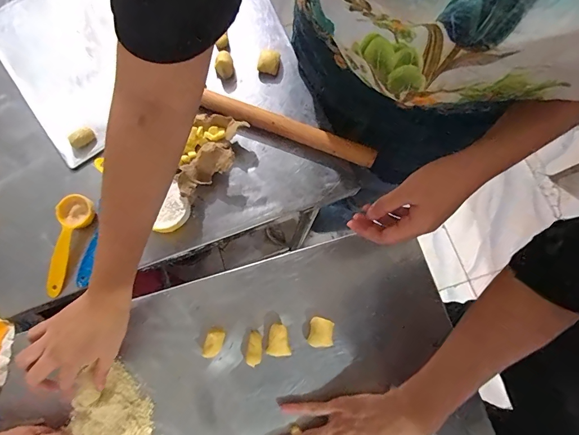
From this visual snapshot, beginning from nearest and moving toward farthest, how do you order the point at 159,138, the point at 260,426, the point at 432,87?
the point at 432,87 < the point at 159,138 < the point at 260,426

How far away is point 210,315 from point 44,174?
33.3cm

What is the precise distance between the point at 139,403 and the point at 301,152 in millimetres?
413

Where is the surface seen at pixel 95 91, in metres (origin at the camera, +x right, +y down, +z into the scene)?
(-0.323, -0.210, 0.570)

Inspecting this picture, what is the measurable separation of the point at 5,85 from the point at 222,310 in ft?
1.713

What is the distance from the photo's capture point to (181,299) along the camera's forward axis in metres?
0.486

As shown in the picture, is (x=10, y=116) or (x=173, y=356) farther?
(x=10, y=116)

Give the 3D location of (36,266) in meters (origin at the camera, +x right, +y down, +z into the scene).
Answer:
(-0.357, 0.070, 0.476)

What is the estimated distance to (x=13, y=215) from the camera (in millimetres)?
486

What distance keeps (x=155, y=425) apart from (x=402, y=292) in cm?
37.4

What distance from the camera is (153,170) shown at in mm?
345

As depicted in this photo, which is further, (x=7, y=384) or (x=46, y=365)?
(x=7, y=384)

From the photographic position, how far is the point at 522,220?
1384mm

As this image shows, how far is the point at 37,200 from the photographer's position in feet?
1.640

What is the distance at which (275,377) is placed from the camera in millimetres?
473

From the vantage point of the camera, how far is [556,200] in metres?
1.386

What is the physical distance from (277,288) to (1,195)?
1.384ft

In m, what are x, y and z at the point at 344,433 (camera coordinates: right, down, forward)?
(0.063, 0.254, 0.431)

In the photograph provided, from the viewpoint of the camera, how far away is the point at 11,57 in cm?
56.3

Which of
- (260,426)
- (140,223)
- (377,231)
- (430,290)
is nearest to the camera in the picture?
(140,223)

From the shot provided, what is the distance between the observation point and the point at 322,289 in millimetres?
514

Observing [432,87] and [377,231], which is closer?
[432,87]

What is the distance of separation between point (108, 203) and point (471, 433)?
53.3 centimetres
